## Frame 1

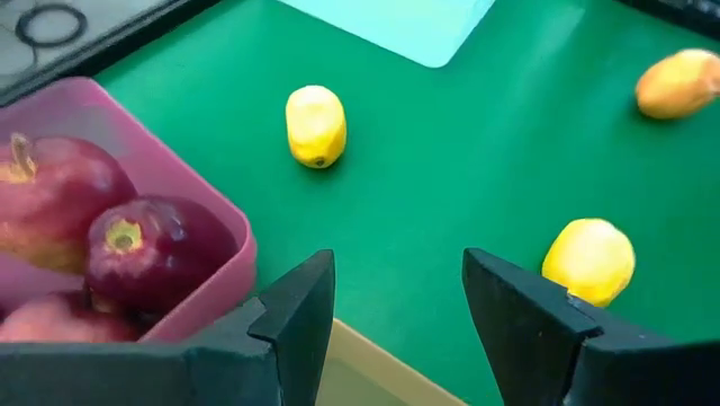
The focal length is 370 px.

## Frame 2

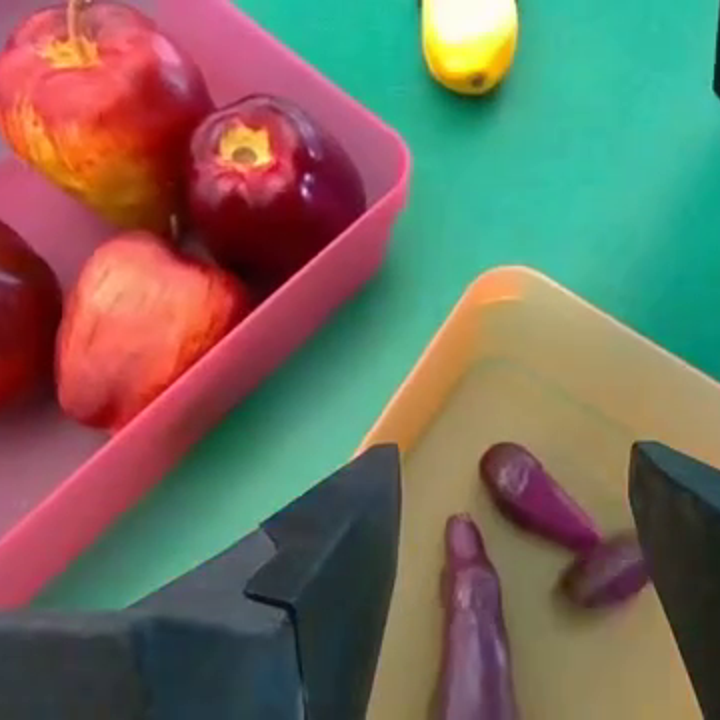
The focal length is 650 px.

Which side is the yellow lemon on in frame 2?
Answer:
right
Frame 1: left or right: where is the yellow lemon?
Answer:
right
